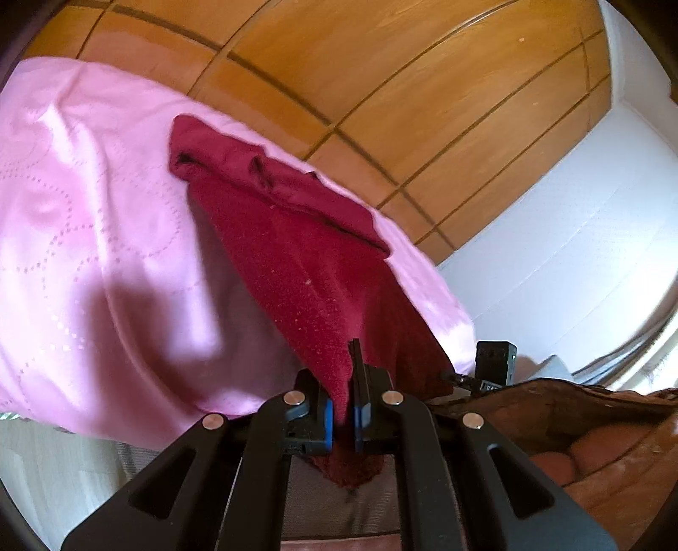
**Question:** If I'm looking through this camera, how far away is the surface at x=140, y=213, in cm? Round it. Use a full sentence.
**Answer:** The camera is separated from the surface at x=140, y=213 by 18 centimetres.

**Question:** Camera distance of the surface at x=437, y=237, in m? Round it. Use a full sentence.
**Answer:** From the lens, the surface at x=437, y=237 is about 1.30 metres away.

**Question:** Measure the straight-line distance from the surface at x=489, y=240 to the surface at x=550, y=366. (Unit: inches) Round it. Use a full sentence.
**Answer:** The direct distance between the surface at x=489, y=240 and the surface at x=550, y=366 works out to 32 inches.

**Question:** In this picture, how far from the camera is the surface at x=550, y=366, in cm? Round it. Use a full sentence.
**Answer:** Relative to the camera, the surface at x=550, y=366 sits at a depth of 85 centimetres.

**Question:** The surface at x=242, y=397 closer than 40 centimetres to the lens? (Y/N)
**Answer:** Y

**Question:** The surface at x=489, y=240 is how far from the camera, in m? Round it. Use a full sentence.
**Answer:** The distance from the camera to the surface at x=489, y=240 is 1.36 metres.

